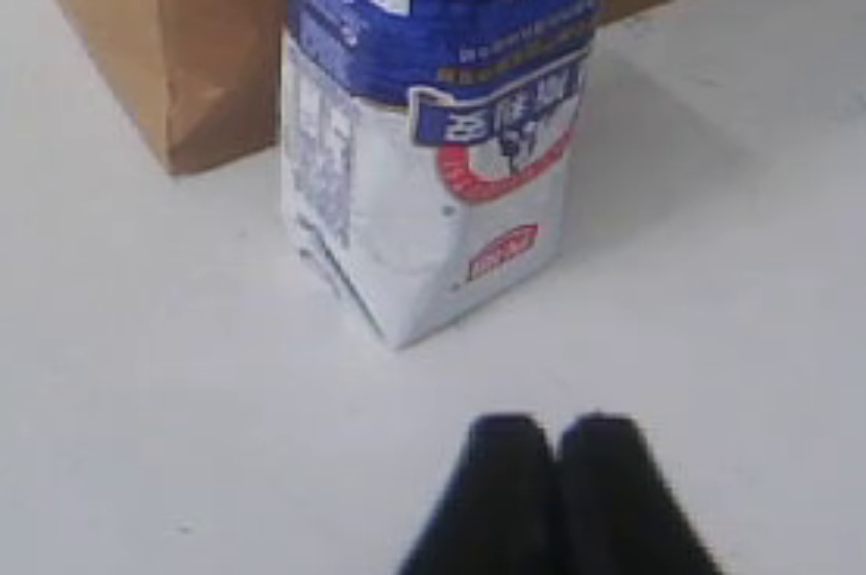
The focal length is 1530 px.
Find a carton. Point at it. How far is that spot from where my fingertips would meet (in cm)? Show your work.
Where the fingertips would meet: at (553, 528), depth ≈ 12.0 cm
Carton: at (442, 45), depth ≈ 24.5 cm
Ahead = object depth - fingertip depth = 24.5 - 12.0 = 12.5 cm
Right of the fingertips ≈ -1.6 cm
Down from the fingertips ≈ -4.4 cm
Distance = √(ahead² + right² + down²) = √(12.5² + (-1.6)² + (-4.4)²) = 13.3 cm
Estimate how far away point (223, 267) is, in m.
0.315
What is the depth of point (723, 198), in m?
0.341
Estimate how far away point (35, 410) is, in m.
0.285
